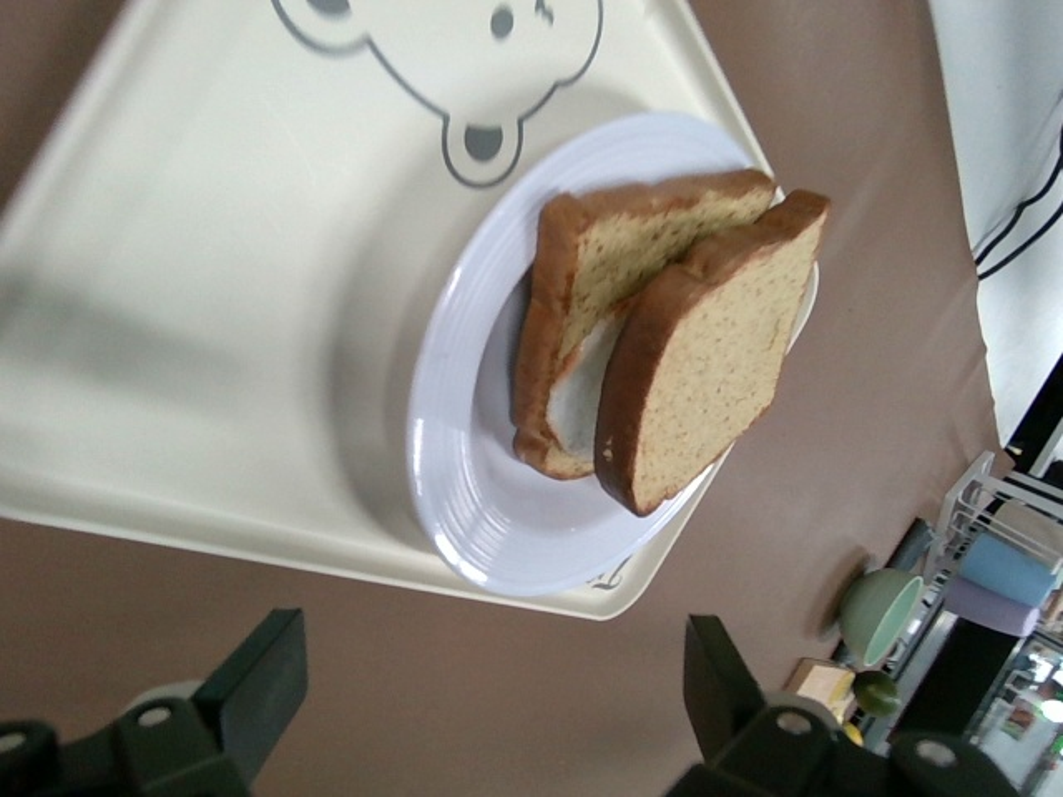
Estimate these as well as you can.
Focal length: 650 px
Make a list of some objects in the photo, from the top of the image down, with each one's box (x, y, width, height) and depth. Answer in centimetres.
white tray: [0, 0, 767, 619], 19.2 cm
white plate: [407, 113, 345, 483], 31.0 cm
bread slice: [513, 169, 263, 309], 22.8 cm
bread slice: [595, 191, 234, 325], 25.7 cm
white wire dish rack: [925, 452, 138, 131], 105.3 cm
green bowl: [840, 568, 83, 99], 80.1 cm

